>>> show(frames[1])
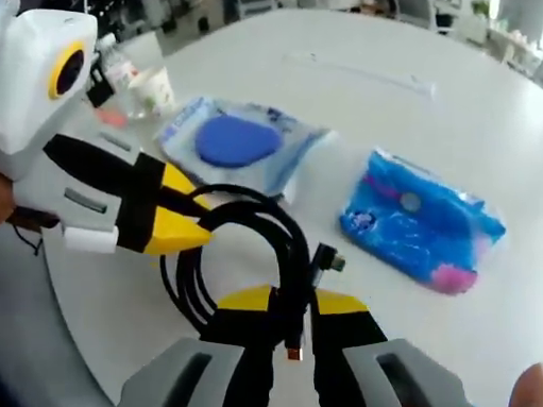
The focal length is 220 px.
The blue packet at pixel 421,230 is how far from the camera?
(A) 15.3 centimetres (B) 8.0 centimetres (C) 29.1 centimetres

(A)

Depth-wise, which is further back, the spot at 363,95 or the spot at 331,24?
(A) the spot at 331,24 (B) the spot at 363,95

(A)

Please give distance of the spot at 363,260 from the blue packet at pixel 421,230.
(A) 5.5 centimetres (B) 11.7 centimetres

(A)

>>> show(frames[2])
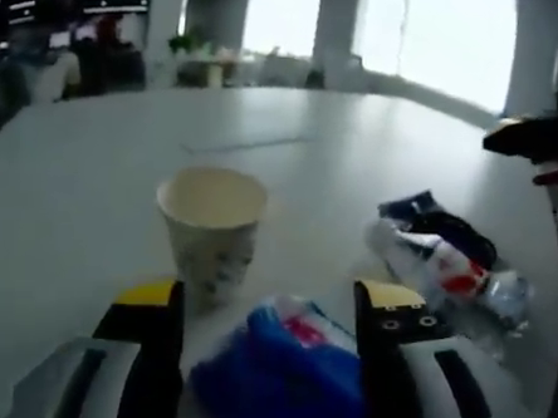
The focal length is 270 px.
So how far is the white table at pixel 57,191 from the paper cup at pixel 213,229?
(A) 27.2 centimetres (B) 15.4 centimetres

(A)

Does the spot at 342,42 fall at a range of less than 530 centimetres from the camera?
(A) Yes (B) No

(A)

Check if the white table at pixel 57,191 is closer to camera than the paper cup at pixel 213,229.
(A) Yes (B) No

(B)

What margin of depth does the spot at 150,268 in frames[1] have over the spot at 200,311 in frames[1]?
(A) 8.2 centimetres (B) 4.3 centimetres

(B)

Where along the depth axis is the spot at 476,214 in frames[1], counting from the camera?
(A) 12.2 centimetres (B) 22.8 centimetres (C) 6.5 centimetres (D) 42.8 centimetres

(A)

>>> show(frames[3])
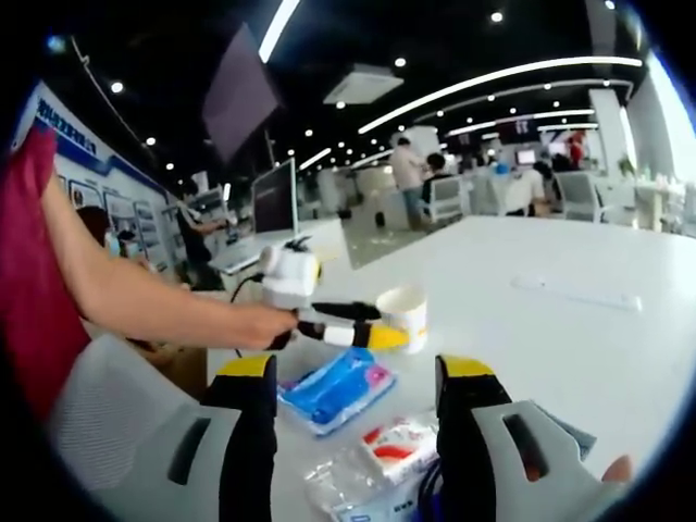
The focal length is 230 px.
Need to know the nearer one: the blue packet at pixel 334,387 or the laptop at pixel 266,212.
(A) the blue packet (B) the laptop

(A)

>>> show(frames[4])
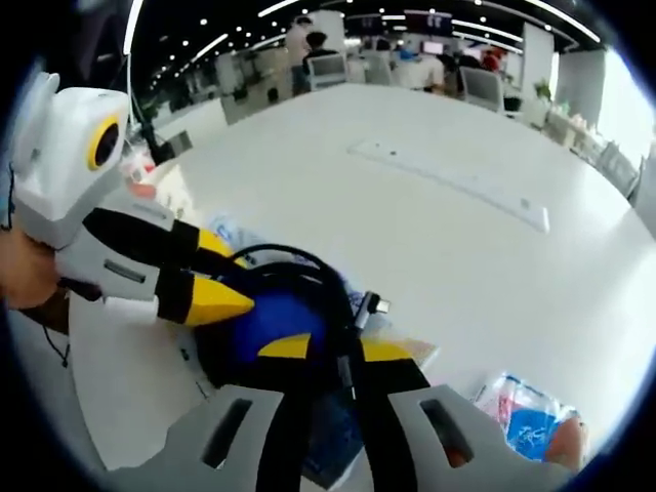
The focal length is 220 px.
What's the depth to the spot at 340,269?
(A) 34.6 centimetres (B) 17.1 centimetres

(B)

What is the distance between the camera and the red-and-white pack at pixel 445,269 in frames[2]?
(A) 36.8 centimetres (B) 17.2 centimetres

(B)

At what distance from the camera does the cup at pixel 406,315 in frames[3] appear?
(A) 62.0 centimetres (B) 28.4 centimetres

(B)

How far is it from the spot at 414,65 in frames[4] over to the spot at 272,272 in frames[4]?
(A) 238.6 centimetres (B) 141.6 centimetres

(A)

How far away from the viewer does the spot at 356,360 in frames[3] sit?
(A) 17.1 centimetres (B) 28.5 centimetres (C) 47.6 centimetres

(B)

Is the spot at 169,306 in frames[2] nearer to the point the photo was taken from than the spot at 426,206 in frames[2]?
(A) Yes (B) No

(A)

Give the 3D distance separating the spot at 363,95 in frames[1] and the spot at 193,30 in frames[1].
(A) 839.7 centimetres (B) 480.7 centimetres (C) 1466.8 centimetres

(B)

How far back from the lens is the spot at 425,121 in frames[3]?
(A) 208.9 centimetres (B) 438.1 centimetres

(B)

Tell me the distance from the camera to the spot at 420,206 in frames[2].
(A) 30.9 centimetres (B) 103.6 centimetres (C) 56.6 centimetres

(A)

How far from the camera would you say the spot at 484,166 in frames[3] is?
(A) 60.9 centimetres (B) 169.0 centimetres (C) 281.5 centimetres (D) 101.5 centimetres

(C)

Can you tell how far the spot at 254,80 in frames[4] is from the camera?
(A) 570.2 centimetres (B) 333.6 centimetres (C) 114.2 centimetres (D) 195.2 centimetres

(B)

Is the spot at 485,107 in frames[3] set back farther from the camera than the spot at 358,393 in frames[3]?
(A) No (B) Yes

(B)

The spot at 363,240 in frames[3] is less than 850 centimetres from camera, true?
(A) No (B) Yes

(B)

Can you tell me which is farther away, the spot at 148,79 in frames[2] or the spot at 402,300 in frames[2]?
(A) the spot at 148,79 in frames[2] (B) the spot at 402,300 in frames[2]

(A)

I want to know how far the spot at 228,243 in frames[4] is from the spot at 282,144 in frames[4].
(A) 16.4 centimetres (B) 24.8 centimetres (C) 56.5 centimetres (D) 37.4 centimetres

(B)

